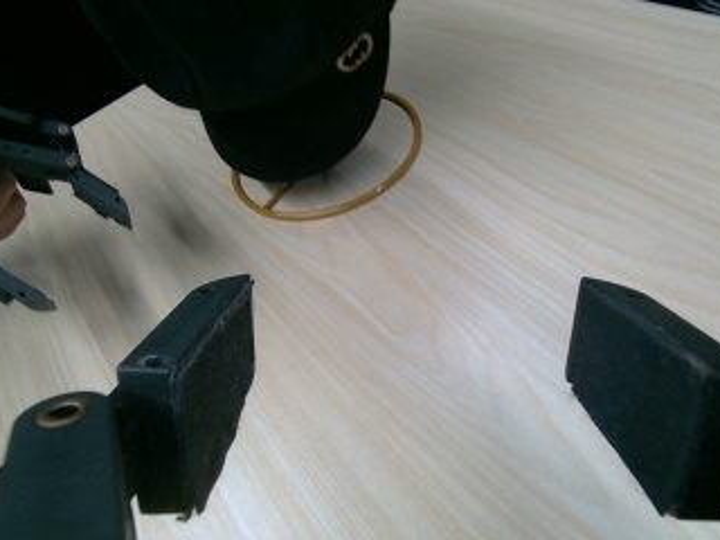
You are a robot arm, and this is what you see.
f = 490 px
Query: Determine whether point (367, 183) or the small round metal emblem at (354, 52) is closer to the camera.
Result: The small round metal emblem at (354, 52) is the nearer one.
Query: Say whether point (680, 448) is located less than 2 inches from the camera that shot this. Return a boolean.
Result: False
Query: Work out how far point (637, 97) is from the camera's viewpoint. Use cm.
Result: Point (637, 97) sits about 34.8 centimetres away.
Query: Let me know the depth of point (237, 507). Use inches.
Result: Estimated at 9.6 inches.
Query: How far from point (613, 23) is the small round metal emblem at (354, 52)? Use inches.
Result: About 10.2 inches apart.
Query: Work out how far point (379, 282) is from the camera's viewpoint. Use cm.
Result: It's about 30.7 centimetres away.
